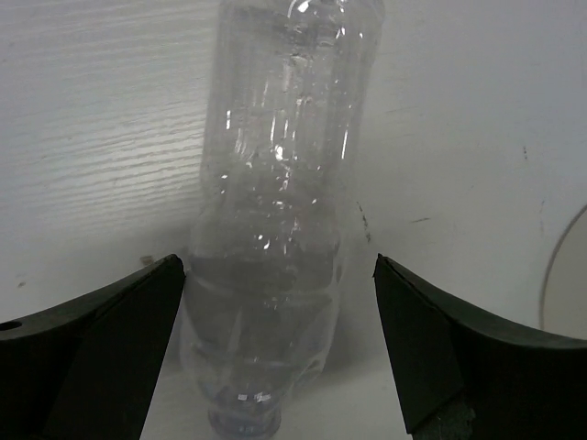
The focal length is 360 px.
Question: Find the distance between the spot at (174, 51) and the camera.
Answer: 16.0 centimeters

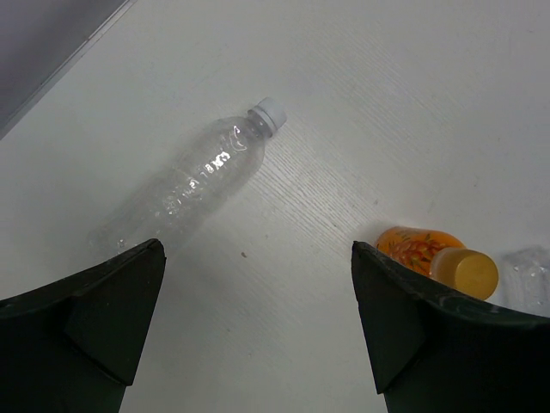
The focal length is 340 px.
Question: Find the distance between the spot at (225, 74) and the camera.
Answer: 34.5 centimeters

